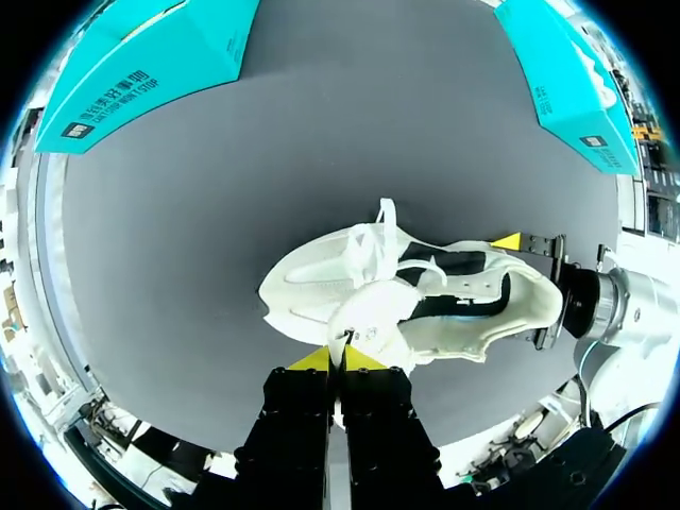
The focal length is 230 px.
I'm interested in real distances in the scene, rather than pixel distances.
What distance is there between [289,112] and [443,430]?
0.576 metres

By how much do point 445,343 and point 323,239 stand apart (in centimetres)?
14.4

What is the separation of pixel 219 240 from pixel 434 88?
0.300 m

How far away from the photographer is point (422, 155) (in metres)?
0.207

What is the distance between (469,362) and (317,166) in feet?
1.110

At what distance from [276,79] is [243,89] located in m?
0.038

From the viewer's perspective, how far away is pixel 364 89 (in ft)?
0.615

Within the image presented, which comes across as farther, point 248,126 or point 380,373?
point 248,126

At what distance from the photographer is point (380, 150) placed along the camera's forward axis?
0.205 metres

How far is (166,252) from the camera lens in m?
0.215

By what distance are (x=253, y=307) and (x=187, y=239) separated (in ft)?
0.362

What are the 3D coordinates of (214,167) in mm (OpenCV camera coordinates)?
(-132, -99, 198)

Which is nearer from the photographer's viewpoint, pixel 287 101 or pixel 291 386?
pixel 291 386

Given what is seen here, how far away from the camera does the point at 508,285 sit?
20.5 centimetres

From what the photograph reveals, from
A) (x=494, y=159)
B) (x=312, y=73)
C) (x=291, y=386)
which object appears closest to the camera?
(x=291, y=386)

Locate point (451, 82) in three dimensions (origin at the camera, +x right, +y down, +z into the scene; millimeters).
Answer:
(138, -219, 184)

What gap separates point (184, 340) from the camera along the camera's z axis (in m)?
0.243

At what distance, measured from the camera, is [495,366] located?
0.934 ft

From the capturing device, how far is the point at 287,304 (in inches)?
6.84

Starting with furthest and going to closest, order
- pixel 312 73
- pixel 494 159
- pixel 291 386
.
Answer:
1. pixel 494 159
2. pixel 312 73
3. pixel 291 386

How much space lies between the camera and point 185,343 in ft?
0.802

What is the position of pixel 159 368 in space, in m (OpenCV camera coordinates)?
(-0.301, 0.181, 0.256)
